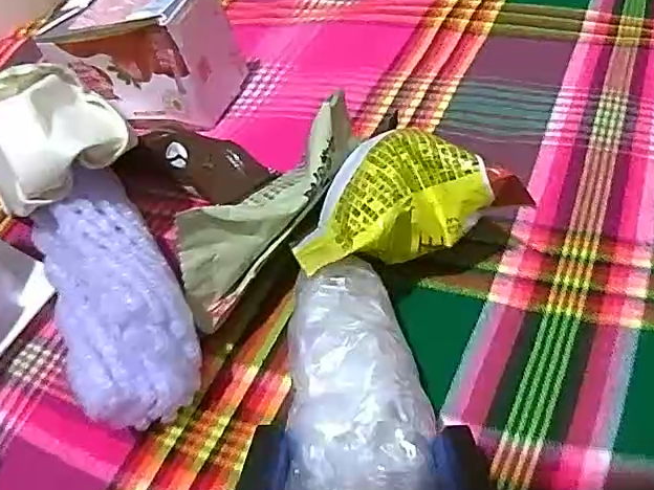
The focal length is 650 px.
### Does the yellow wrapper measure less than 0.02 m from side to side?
no

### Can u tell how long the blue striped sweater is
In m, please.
not in this picture

